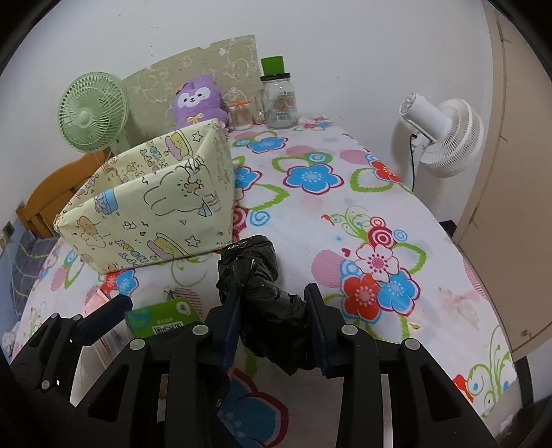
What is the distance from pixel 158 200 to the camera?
0.148 m

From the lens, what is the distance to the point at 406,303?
135mm

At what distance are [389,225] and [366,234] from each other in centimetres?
3.1

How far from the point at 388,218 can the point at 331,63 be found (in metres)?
0.554

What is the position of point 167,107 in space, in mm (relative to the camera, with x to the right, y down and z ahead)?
(-325, -392, 498)

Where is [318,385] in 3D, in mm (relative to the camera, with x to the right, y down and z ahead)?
(28, 94, 108)

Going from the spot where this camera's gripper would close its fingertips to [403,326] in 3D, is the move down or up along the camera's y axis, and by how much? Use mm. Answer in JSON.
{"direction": "down", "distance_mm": 29}

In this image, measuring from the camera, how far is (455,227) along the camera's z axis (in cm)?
94.5

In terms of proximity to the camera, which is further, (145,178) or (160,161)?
(160,161)

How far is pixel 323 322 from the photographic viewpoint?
8.3 cm

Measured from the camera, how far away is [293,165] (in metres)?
0.312

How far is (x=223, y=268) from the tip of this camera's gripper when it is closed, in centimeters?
4.0

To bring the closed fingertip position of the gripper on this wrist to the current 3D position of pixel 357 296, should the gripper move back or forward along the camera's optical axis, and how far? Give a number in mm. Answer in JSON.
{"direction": "forward", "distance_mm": 20}

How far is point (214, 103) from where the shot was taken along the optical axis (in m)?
0.442

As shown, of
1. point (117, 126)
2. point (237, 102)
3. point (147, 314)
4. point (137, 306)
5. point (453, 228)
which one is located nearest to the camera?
point (147, 314)

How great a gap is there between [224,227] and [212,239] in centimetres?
1.7

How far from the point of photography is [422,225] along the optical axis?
0.187 m

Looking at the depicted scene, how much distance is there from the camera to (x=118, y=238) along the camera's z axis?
16.5cm

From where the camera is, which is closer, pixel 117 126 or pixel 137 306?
pixel 137 306

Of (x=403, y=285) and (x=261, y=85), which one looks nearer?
(x=403, y=285)

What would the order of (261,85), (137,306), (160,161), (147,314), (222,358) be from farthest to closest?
(261,85) → (160,161) → (137,306) → (147,314) → (222,358)

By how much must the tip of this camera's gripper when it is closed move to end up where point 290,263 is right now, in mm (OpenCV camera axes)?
(13, -13, 53)

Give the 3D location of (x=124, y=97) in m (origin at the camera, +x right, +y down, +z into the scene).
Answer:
(-0.338, -0.315, 0.311)

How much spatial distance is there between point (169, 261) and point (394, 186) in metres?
0.286

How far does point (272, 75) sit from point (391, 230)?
1.379 ft

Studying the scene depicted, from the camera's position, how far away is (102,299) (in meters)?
0.168

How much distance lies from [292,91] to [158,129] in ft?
1.400
